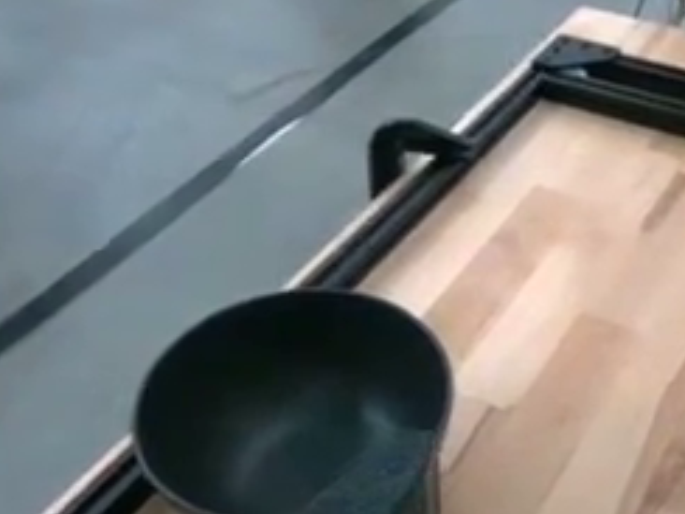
Relative to the camera, the surface at <287, 183> sits at a depth of 2.2 m.
For the surface at <225, 130> versus the surface at <23, 43>, closer to the camera is the surface at <225, 130>.
In terms of distance to the camera, between the surface at <332, 445> and the surface at <164, 108> the larger belongs to the surface at <164, 108>.
The surface at <416, 150> sits 0.7 m from the camera.
As the crow flies, the surface at <23, 43> to the surface at <287, 183> is 1.1 m.
The surface at <172, 209> is at a depth of 2.2 m.
The estimated distance from the surface at <172, 209> to the surface at <416, 150> is 1.5 m.
